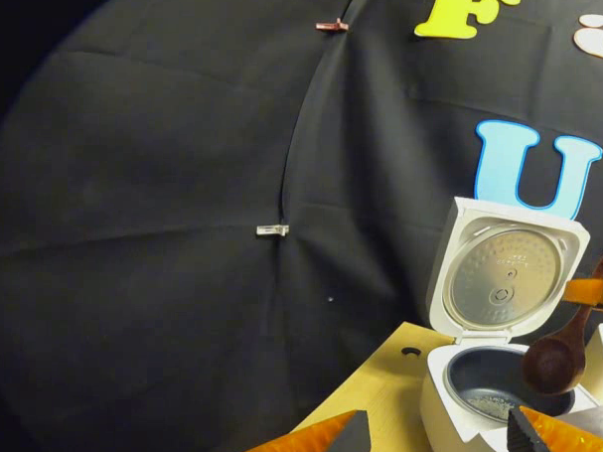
Depth-wise, pixel [419, 160] exceeds the rice cooker at [483, 433] by 56.9 cm.
Depth-wise, pixel [275, 87] exceeds pixel [209, 79] by 14.3 cm.
Depth-wise, pixel [193, 109] exceeds pixel [464, 202] by 30.1 cm.
The rice cooker at [483, 433] lies at a distance from pixel [419, 160] of about 72.9 cm.
